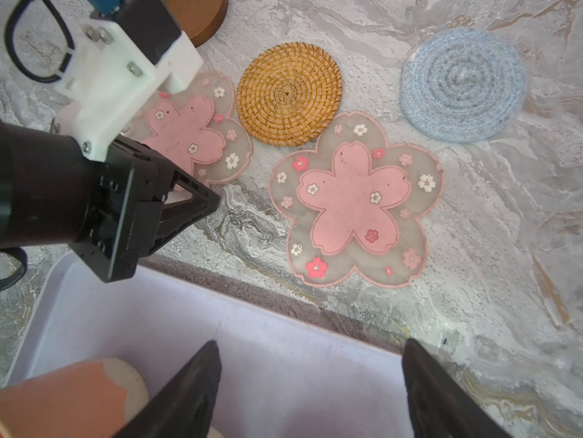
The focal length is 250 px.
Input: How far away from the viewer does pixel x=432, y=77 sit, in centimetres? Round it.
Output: Its depth is about 22 centimetres.
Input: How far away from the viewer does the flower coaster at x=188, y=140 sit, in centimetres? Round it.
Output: Its depth is about 26 centimetres.
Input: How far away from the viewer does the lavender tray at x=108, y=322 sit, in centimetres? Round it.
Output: Its depth is about 24 centimetres.
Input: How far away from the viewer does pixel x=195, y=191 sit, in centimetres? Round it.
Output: Its depth is about 20 centimetres.
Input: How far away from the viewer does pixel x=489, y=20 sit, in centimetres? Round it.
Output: Its depth is about 22 centimetres.
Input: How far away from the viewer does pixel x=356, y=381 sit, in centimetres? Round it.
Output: Its depth is about 19 centimetres.
